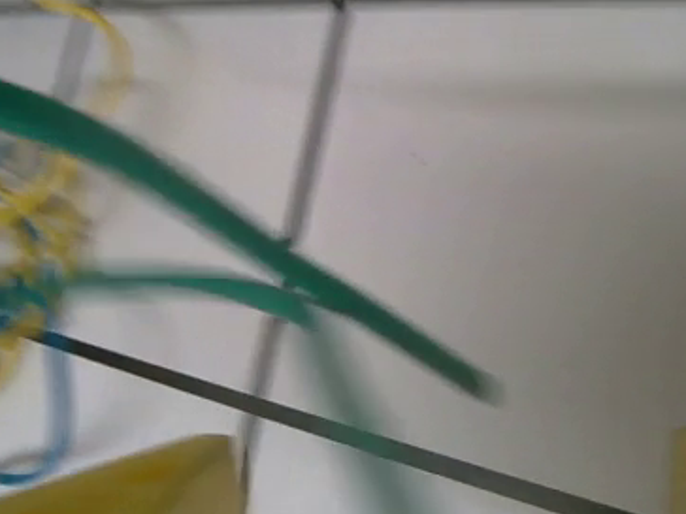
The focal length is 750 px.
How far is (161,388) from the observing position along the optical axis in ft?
0.641

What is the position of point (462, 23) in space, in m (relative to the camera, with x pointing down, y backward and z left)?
(-0.052, -0.162, -0.027)

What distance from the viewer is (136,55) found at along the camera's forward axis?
0.726 feet

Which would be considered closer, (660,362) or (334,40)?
(660,362)

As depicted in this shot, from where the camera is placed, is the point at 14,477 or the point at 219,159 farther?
the point at 14,477

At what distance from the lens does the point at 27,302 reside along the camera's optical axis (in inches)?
8.98

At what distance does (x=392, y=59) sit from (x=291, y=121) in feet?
0.101

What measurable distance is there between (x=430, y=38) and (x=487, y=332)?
68mm

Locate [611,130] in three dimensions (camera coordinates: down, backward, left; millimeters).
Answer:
(-25, -139, -53)

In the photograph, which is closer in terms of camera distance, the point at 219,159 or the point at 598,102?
the point at 598,102

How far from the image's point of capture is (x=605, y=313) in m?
0.136

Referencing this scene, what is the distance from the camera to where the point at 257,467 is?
17.5cm

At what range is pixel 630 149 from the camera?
13.7 centimetres

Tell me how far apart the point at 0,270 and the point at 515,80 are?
16.7 cm

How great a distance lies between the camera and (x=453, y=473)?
14.9 centimetres

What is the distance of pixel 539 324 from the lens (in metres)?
0.142

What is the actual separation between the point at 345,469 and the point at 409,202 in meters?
0.058

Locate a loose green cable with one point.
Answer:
(213, 217)
